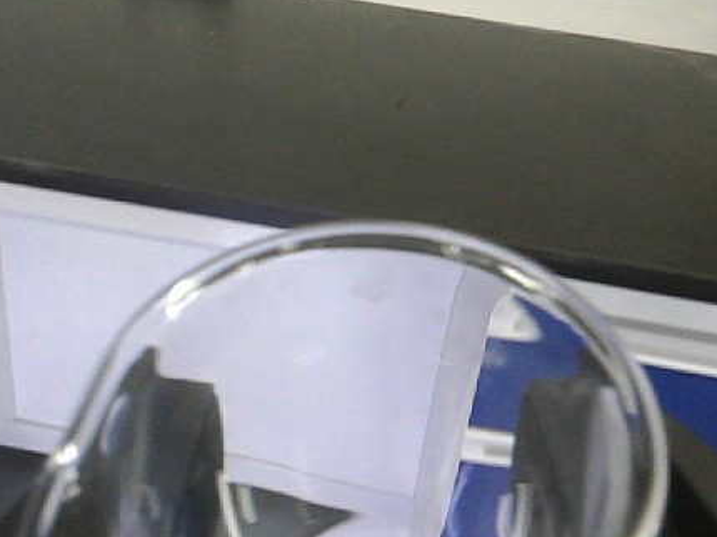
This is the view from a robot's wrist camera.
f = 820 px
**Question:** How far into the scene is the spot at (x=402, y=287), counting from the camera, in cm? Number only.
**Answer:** 11.7

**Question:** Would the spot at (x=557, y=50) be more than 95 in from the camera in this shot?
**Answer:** No

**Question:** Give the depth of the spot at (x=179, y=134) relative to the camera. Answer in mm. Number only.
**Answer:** 782

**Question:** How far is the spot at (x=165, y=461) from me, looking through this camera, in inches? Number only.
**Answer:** 4.2

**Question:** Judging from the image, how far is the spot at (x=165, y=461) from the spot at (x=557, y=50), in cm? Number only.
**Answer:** 117.6

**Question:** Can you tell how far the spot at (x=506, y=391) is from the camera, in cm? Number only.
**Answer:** 12.4

